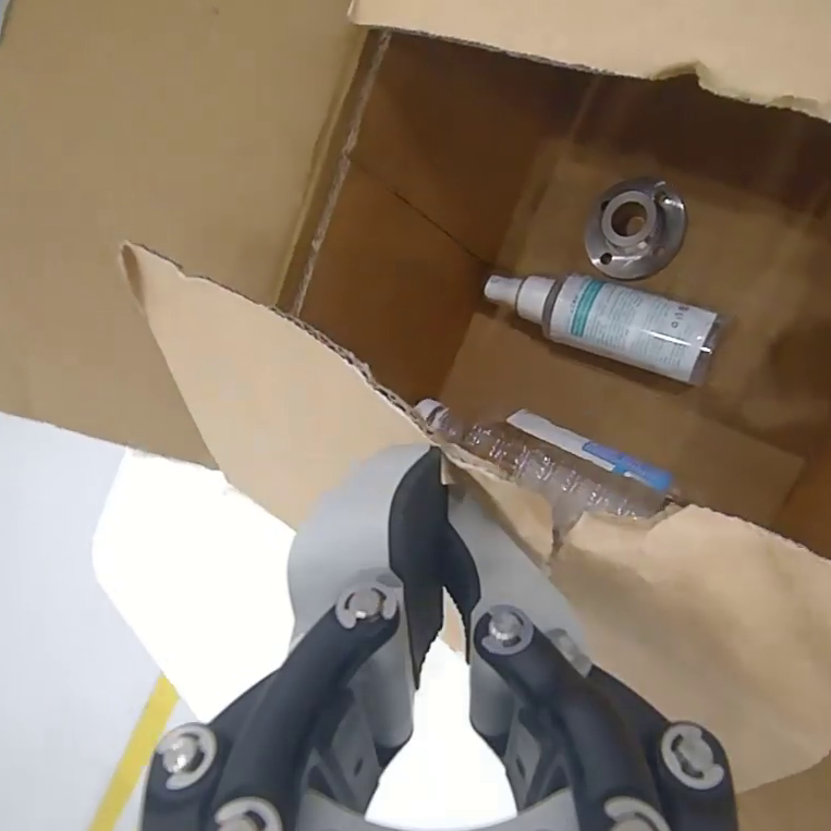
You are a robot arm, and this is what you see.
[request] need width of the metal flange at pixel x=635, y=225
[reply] 0.056m
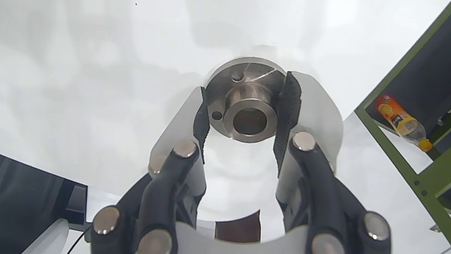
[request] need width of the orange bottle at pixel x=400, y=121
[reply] 0.065m
